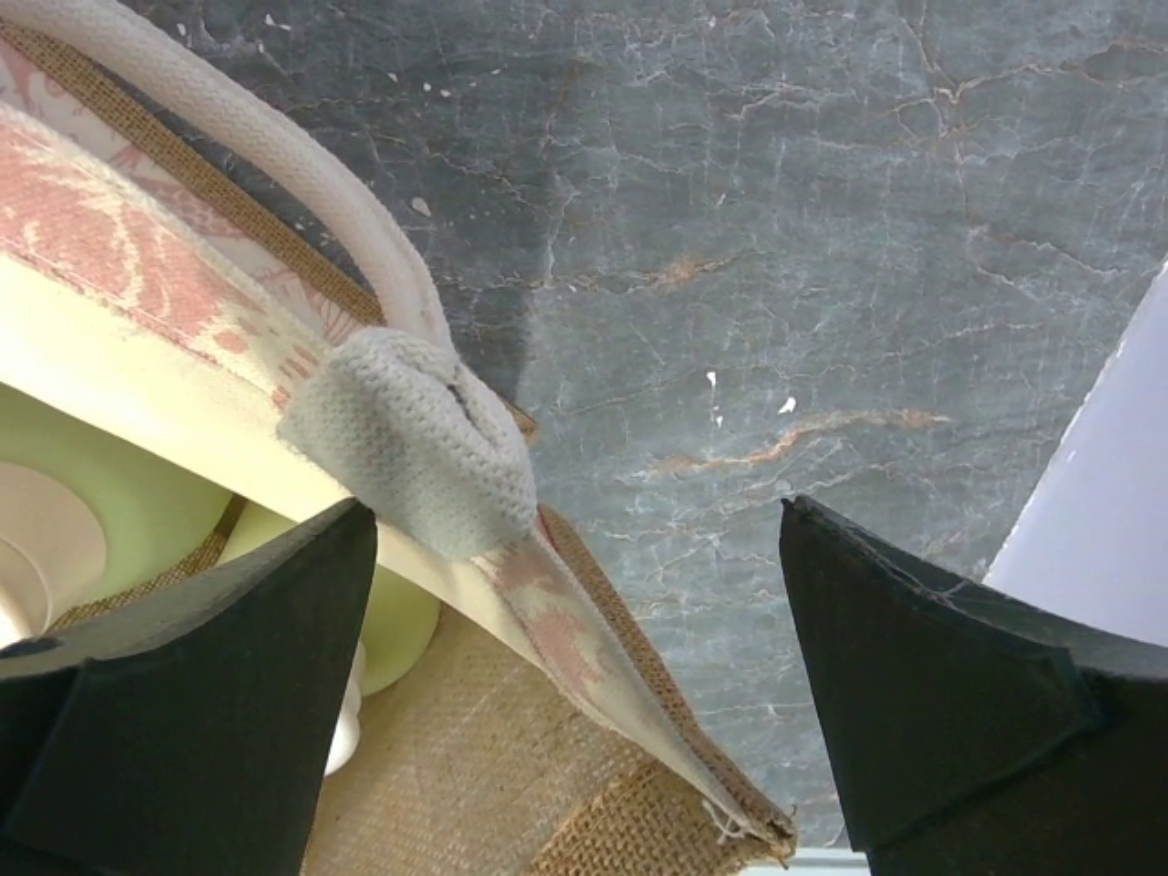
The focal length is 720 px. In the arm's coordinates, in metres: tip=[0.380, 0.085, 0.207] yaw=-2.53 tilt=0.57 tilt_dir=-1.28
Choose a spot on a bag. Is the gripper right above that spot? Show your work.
Bag: pixel (541, 747)
Where the gripper would land: (492, 333)
Error right in the picture ≈ -0.008 m, ignoring height (the point only appears right of the landing spot because of the viewpoint)
Error up in the picture ≈ -0.064 m
Picture right, in the arm's axes = (cos(yaw), sin(yaw)) = (cos(-2.53), sin(-2.53)) = (-0.819, -0.574)
Picture up, in the arm's axes = (-sin(yaw), cos(yaw)) = (0.574, -0.819)
Move = error right × picture right + error up × picture up = -0.008 × (-0.819, -0.574) + (-0.064) × (0.574, -0.819) = (-0.030, 0.057) m
Goal = tip + move = (0.380, 0.085) + (-0.030, 0.057) = (0.350, 0.142) m
Distance to move = √((-0.030)² + 0.057²) = 0.064 m
Lined up (within 0.02 m)? 0.064 ≥ 0.02, so no
